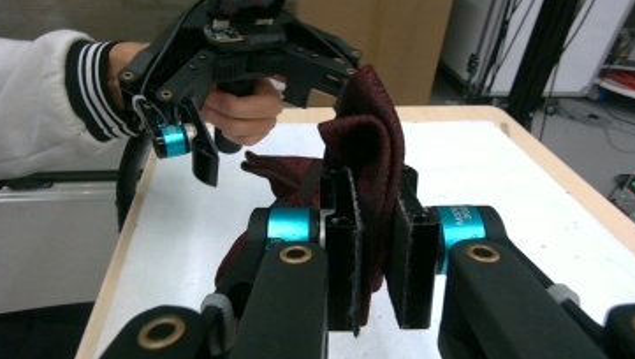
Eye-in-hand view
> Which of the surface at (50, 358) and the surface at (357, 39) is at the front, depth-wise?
Pretty sure it's the surface at (50, 358).
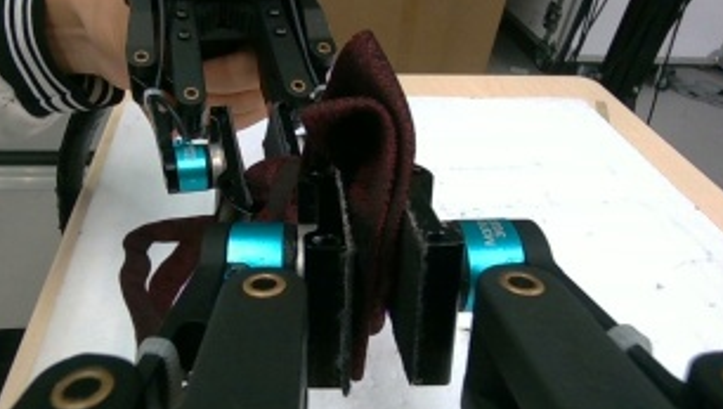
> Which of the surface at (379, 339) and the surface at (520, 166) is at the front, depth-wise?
Pretty sure it's the surface at (379, 339).
